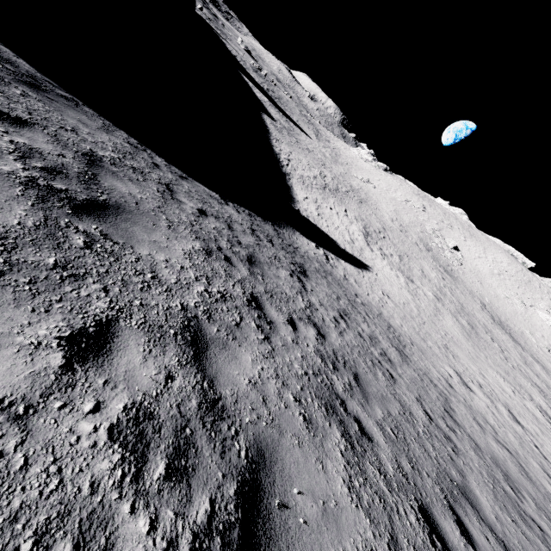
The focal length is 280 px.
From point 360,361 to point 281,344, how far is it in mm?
3364

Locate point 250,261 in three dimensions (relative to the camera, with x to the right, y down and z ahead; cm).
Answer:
(-69, -39, 747)

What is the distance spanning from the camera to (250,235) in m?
10.1

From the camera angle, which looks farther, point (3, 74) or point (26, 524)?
point (3, 74)

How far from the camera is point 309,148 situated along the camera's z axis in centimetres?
5225

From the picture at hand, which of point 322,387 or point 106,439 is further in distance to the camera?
point 322,387

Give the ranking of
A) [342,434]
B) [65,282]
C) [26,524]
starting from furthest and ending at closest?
1. [342,434]
2. [65,282]
3. [26,524]

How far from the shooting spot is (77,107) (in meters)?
6.81

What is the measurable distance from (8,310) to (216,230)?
5.61m

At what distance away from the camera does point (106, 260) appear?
11.0 ft

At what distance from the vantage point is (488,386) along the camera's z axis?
53.3 ft

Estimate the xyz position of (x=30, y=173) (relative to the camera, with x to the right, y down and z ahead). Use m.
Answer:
(-3.12, -1.30, 3.51)

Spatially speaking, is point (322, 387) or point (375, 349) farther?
point (375, 349)

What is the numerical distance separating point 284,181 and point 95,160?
2480 cm

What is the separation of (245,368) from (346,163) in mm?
68989

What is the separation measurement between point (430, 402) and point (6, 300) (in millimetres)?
9964

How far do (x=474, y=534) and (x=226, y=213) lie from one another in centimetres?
989

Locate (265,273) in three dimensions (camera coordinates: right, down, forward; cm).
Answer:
(-27, -6, 762)

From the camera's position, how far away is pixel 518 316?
44.7 m

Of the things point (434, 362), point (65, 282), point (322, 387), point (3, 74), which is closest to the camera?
point (65, 282)

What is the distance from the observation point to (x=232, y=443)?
8.38ft

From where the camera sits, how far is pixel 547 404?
69.3 feet

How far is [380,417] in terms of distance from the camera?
17.2 feet
